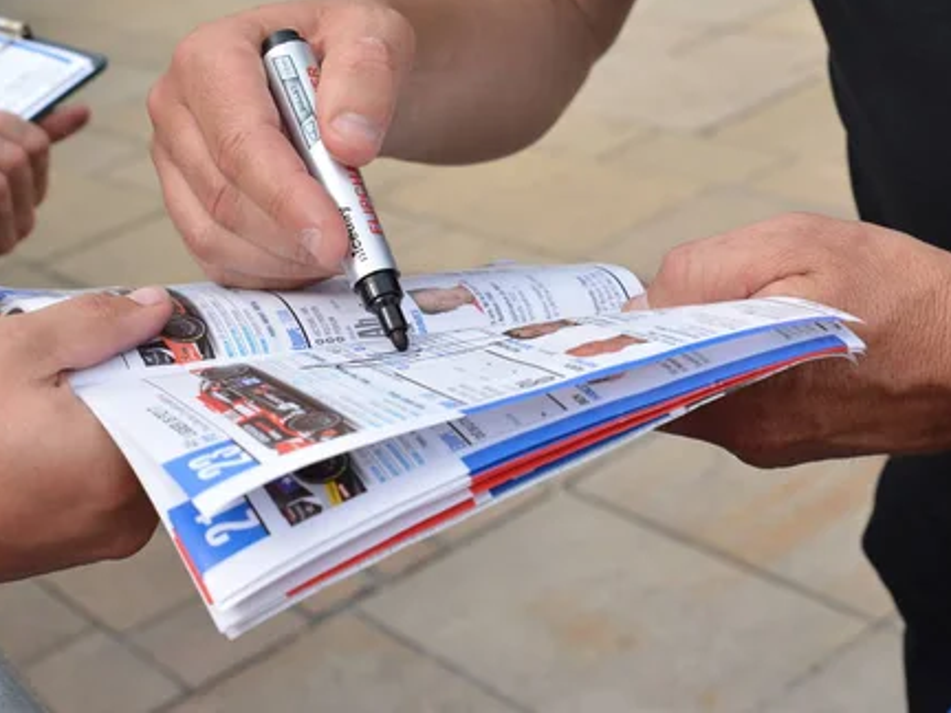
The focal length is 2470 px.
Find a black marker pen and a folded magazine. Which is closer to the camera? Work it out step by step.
Black marker pen: pixel (335, 181), depth ≈ 98.6 cm
Folded magazine: pixel (406, 428), depth ≈ 81.4 cm
Comparison: 81.4 < 98.6
Closer: folded magazine
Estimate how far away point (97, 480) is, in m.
0.888
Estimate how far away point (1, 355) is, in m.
0.915
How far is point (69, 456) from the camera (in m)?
0.884
